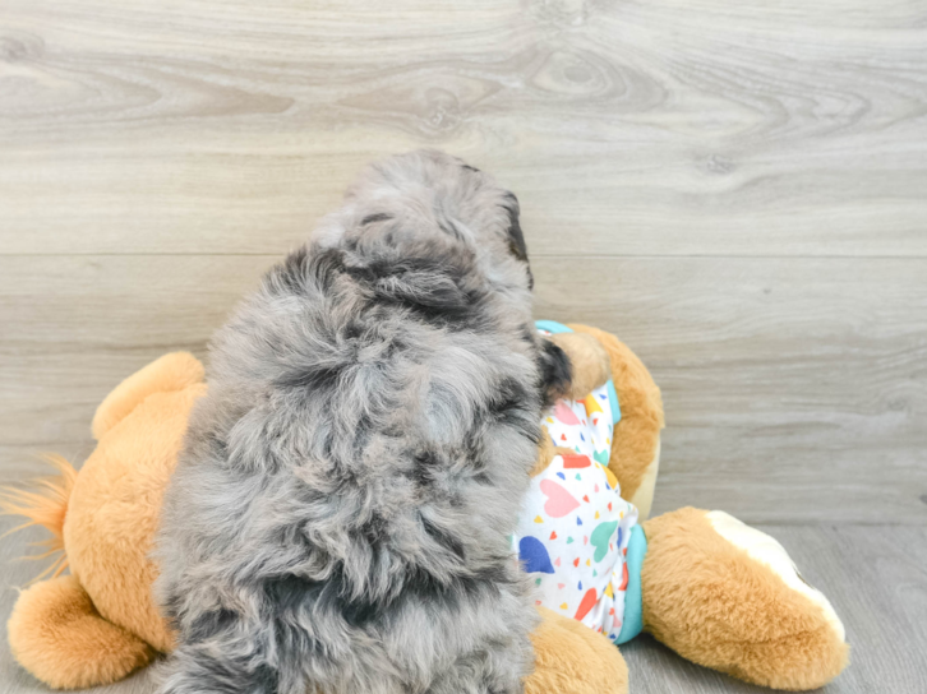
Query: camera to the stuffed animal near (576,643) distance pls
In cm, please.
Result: I'd say 57.5cm.
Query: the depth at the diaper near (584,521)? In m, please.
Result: 0.584m.
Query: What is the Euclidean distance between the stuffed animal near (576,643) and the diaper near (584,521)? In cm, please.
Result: About 6.2cm apart.
